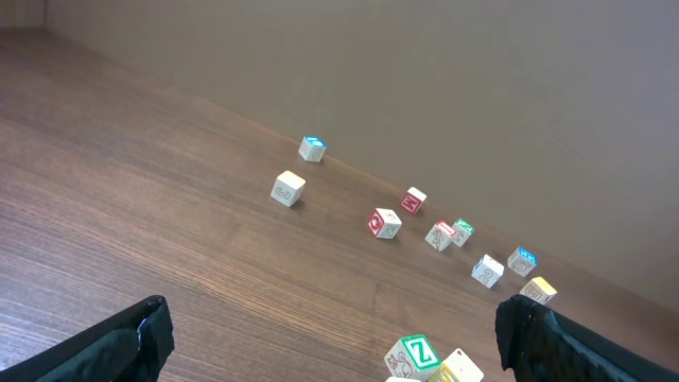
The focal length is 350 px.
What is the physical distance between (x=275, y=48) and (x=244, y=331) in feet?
1.47

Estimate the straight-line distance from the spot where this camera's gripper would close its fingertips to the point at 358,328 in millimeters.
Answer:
250

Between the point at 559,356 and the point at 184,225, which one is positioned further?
the point at 184,225

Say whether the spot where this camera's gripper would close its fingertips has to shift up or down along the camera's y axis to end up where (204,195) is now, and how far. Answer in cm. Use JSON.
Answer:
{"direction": "up", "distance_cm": 3.0}

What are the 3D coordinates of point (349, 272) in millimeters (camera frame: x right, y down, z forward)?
(11, 90, 388)

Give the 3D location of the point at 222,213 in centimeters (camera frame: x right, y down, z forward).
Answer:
(-12.9, 2.4, 37.9)

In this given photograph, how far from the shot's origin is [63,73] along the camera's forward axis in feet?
1.59

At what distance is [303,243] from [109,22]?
0.51 m

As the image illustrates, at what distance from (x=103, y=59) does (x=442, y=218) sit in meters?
0.64

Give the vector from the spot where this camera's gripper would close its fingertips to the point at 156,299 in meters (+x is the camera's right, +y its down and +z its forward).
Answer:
(-0.047, -0.006, -0.006)

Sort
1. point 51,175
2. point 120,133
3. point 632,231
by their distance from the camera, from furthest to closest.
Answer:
point 632,231
point 120,133
point 51,175

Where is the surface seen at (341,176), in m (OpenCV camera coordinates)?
(0.002, -0.026, 0.580)

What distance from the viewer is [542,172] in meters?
0.61

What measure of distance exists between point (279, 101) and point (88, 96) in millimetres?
275

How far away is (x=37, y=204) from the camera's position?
0.29m

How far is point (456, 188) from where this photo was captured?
639 millimetres

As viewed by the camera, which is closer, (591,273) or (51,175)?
(51,175)

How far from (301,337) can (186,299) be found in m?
0.10

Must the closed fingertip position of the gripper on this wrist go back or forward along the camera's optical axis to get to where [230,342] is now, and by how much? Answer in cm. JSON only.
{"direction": "forward", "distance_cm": 16.7}

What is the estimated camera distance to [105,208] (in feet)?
1.04

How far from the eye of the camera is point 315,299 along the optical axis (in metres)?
0.33

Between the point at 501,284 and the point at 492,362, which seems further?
the point at 501,284

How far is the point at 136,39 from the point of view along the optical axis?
577mm

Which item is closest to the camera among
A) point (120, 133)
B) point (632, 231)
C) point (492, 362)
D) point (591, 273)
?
point (492, 362)

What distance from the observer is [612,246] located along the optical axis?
2.163 feet

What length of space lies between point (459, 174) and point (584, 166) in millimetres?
209

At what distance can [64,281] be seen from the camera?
0.25 m
